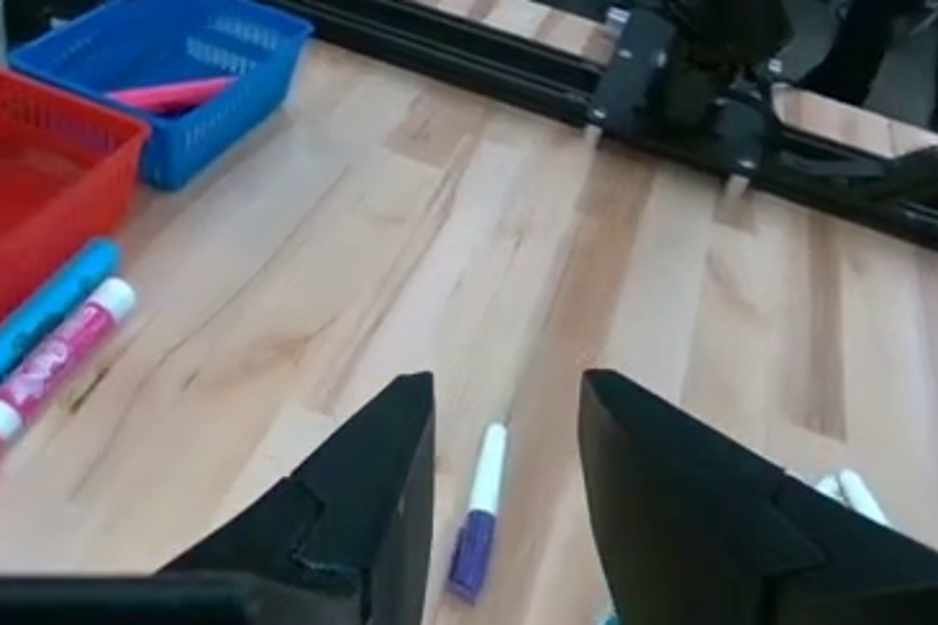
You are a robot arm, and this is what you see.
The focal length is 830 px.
How far apart are the fingertips and the purple marker near [475, 518]?
1. 8.7 centimetres 2. 42.4 centimetres 3. 25.0 centimetres 4. 14.8 centimetres
-> 3. 25.0 centimetres
